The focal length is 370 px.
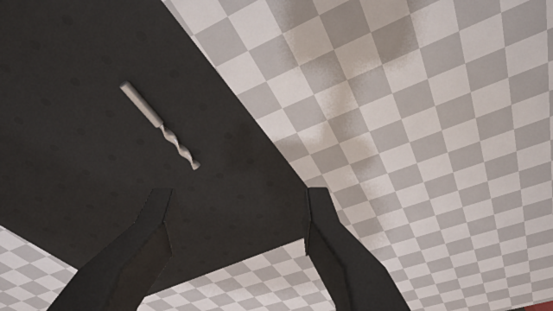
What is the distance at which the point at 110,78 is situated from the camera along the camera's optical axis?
0.231 meters

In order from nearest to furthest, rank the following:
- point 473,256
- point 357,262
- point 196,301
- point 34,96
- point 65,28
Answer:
point 357,262 → point 65,28 → point 34,96 → point 473,256 → point 196,301

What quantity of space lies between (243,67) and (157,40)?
0.052m

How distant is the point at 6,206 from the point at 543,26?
410 mm

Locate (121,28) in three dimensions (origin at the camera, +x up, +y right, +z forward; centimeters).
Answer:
(7.3, -8.9, 21.1)

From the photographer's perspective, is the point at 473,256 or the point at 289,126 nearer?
the point at 289,126

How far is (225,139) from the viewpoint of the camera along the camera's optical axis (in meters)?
0.264

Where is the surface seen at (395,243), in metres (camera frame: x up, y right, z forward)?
(-0.083, 0.113, 0.348)

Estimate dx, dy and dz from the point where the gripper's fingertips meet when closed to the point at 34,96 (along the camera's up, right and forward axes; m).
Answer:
(0.057, -0.145, 0.103)

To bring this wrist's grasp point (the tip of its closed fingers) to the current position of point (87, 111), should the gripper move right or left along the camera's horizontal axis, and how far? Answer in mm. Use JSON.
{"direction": "left", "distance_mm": 114}

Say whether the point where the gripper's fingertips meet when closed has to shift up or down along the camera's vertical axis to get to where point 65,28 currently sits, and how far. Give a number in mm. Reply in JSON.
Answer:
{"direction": "up", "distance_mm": 92}

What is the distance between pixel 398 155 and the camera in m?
0.277

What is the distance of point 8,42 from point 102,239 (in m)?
0.189

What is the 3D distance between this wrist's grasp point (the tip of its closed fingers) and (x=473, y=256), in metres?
0.319

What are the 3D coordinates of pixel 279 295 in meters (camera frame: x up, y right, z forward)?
(-0.155, 0.003, 0.407)

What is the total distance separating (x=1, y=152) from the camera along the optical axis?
26.9 cm

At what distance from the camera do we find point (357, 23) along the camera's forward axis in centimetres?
21.1

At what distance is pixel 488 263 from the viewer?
372 millimetres

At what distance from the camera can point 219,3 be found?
0.203 m

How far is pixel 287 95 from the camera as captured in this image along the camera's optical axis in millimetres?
242

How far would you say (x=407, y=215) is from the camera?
32.2 centimetres

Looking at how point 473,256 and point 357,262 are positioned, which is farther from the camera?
point 473,256

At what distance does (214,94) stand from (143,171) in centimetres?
9.2

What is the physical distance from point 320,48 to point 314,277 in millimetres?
253

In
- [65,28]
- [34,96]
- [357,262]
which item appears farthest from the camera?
[34,96]

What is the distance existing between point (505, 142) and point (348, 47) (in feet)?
0.476
